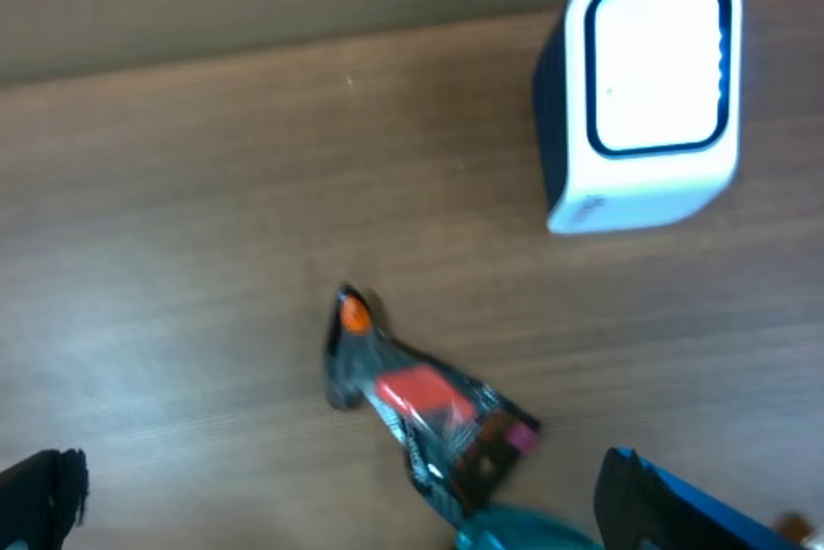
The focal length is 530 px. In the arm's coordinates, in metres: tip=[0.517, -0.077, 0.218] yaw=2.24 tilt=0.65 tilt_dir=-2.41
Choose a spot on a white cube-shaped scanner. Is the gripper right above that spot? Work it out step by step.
White cube-shaped scanner: pixel (637, 73)
Where the gripper would land: (349, 419)
Error right in the picture ≈ 0.147 m
Error up in the picture ≈ 0.176 m
Picture right, in the arm's axes = (cos(yaw), sin(yaw)) = (cos(2.24), sin(2.24)) = (-0.620, 0.784)
Picture up, in the arm's axes = (-sin(yaw), cos(yaw)) = (-0.784, -0.620)
Move = error right * picture right + error up * picture up = 0.147 * (-0.620, 0.784) + 0.176 * (-0.784, -0.620) = (-0.229, 0.006) m
Target = tip + move = (0.517, -0.077) + (-0.229, 0.006) = (0.288, -0.071) m
Length of the move = sqrt((-0.229)^2 + 0.006^2) = 0.229 m
Lined up (within 0.02 m)? 0.229 >= 0.02, so no
